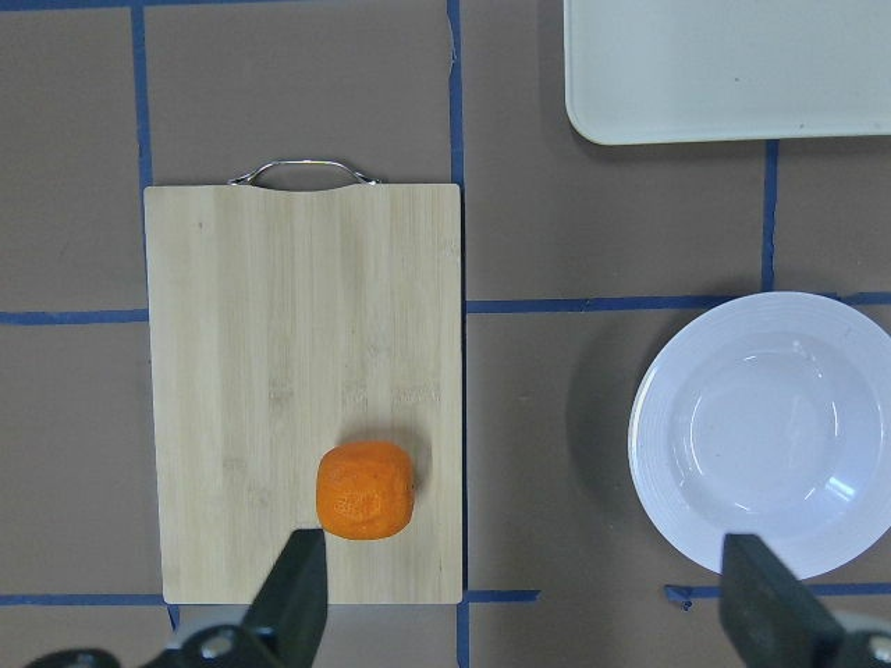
Relative to the camera, the bamboo cutting board sits at a depth of 0.49 meters.
Measured from the camera, the white round plate is 0.50 meters away.
Measured across, the orange comes to 0.07 meters.
The distance of the bamboo cutting board located at (304, 306) from the orange located at (366, 480) is about 0.14 meters.
In camera coordinates, the orange has a depth of 0.44 meters.
